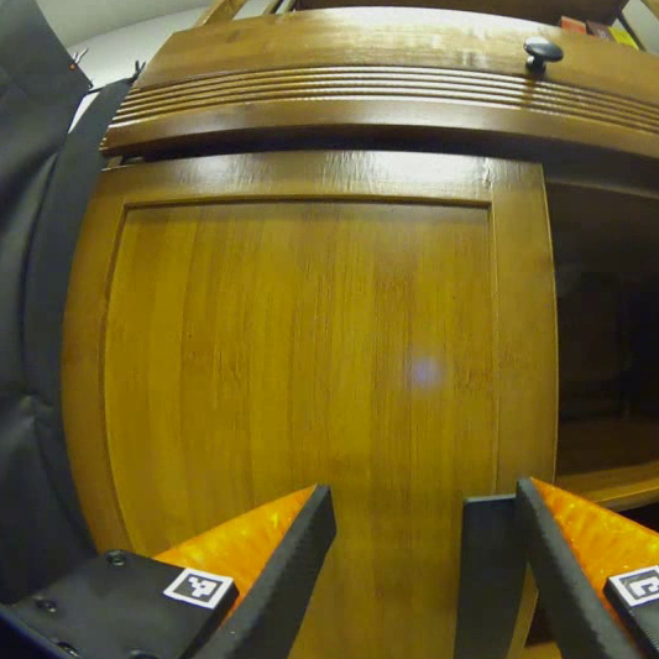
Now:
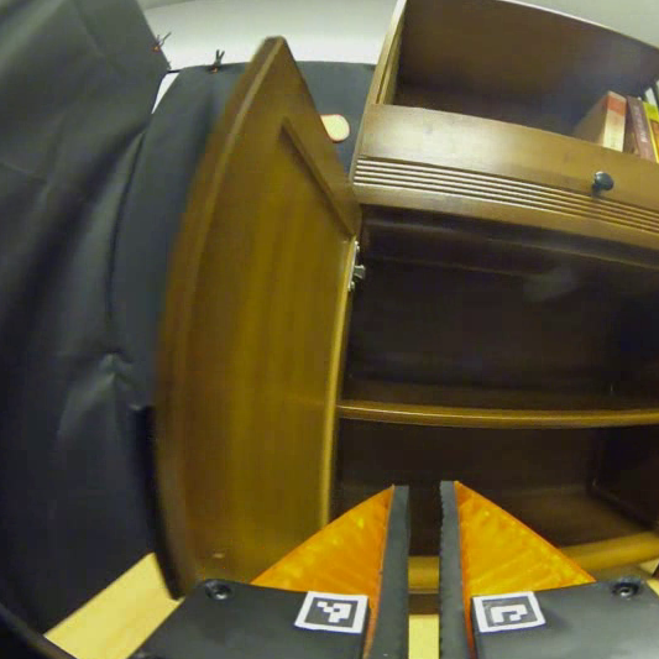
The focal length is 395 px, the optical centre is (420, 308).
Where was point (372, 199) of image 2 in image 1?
[129, 136]
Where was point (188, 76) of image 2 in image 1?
[108, 92]
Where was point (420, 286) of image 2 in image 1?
hidden
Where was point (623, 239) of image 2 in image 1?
[607, 142]
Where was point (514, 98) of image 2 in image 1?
hidden
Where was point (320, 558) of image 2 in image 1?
on the gripper
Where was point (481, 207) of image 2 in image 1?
[300, 107]
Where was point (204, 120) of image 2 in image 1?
hidden
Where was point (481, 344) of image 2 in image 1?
hidden
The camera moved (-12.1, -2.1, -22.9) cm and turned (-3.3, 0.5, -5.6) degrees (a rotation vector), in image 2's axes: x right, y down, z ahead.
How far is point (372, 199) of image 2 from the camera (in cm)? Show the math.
Same point in image 1: (129, 136)
Lens distortion: too large to triangulate
Depth ≈ 39.5 cm
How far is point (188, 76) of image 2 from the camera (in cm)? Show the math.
Same point in image 1: (108, 92)
Lens distortion: too large to triangulate
Depth ≈ 89.9 cm
